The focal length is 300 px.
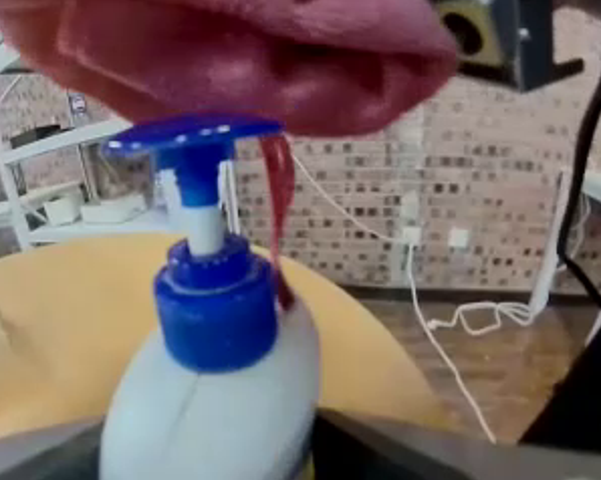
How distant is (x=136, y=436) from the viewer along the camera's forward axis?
0.055m

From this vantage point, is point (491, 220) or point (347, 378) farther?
point (491, 220)

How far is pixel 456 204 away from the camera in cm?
143.9

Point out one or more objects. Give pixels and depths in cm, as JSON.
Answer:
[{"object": "soap dispenser", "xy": [208, 430], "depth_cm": 5.8}]

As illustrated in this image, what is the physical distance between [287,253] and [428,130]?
0.893 metres

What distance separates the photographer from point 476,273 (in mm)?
1529

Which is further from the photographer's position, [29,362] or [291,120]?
[29,362]

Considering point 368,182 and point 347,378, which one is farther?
point 368,182

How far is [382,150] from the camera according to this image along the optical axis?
1.399 meters

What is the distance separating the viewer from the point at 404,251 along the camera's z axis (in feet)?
5.070

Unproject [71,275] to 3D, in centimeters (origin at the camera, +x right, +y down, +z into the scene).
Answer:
(-37.8, 5.5, 40.9)

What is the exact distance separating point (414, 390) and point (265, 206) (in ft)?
4.579

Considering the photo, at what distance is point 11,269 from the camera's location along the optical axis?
0.430m

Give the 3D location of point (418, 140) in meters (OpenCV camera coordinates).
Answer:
(0.532, -0.439, 1.360)

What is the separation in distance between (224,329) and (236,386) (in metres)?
0.016

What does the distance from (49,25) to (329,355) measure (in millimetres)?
276

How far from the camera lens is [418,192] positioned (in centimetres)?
144.6

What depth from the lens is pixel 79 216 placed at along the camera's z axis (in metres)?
1.198
